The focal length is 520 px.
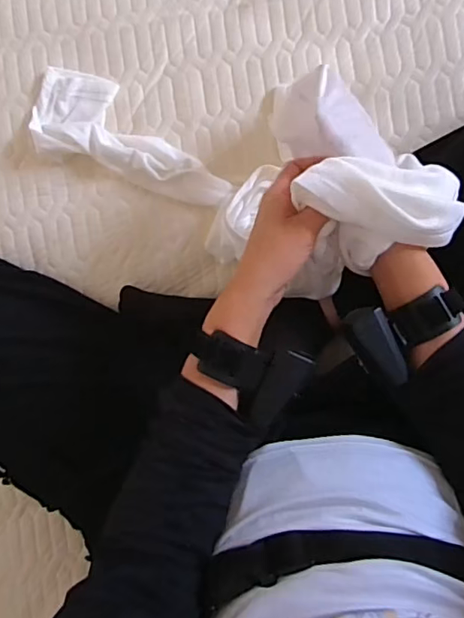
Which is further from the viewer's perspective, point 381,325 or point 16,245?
point 16,245

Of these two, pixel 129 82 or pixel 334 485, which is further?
pixel 129 82

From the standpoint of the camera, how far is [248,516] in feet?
1.334

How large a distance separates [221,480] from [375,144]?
30.1 centimetres

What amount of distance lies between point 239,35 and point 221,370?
40.4 cm

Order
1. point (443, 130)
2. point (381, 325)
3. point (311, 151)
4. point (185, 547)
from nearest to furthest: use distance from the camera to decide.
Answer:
1. point (185, 547)
2. point (381, 325)
3. point (311, 151)
4. point (443, 130)

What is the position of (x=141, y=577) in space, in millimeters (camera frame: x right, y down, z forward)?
(-59, 176, 346)

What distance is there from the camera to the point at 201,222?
59.3 cm

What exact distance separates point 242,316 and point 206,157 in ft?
0.847

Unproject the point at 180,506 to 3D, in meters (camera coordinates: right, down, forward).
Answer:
(-0.037, 0.144, 0.382)

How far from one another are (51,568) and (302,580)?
0.360 m

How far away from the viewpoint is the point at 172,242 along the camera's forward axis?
598mm

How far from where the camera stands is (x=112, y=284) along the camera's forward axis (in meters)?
0.600

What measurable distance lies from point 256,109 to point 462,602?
0.504 meters

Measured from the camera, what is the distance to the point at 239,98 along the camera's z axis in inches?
23.18

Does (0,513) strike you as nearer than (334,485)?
No

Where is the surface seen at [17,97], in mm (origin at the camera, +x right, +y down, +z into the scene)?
(-246, -243, 607)

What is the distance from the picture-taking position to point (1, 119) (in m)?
0.608

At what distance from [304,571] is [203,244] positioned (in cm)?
35.7

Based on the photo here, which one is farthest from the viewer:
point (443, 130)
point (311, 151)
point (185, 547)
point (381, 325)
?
point (443, 130)

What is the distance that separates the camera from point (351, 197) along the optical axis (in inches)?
14.77

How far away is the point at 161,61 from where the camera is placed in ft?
1.960

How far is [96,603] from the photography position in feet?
1.095
